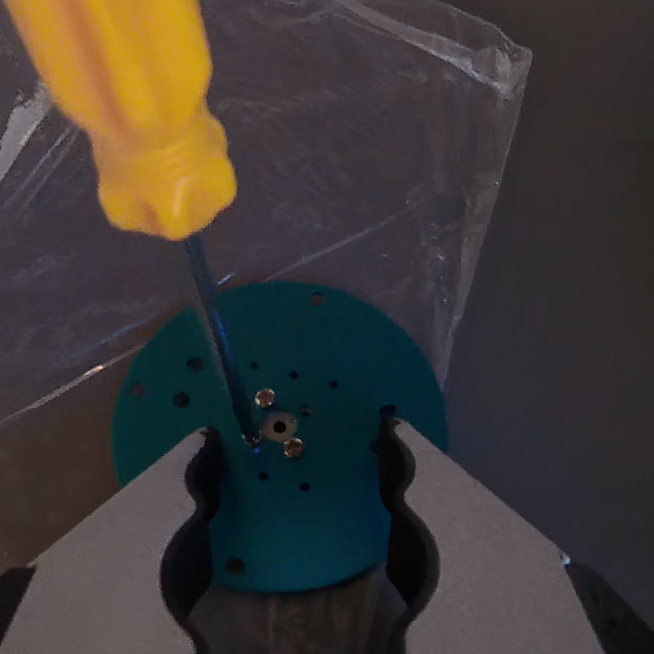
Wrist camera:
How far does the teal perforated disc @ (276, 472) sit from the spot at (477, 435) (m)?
~0.051 m
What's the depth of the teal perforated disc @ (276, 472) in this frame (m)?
~0.149 m
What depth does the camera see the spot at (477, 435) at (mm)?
~162 mm
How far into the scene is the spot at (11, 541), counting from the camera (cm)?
~14.6 cm
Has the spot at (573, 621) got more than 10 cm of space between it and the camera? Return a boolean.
false
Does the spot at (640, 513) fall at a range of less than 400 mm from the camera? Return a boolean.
true
